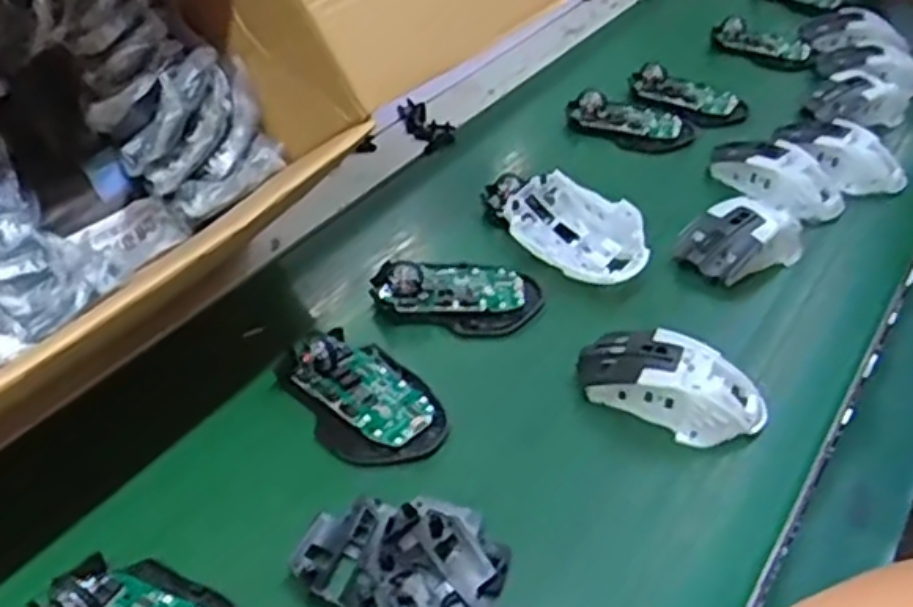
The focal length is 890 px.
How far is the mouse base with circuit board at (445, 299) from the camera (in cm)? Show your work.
Opposite edges: (369, 291), (542, 307)
True size ≈ 12.2 cm
Apparent size = √((542 - 369)² + (307 - 291)²) = 174 px
Depth = focal length · true size / apparent size = 890 · 12.2 / 174 = 62.4 cm
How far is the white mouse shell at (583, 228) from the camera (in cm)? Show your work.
Opposite edges: (498, 191), (649, 257)
True size ≈ 12.2 cm
Apparent size = √((649 - 498)² + (257 - 191)²) = 165 px
Depth = focal length · true size / apparent size = 890 · 12.2 / 165 = 65.8 cm
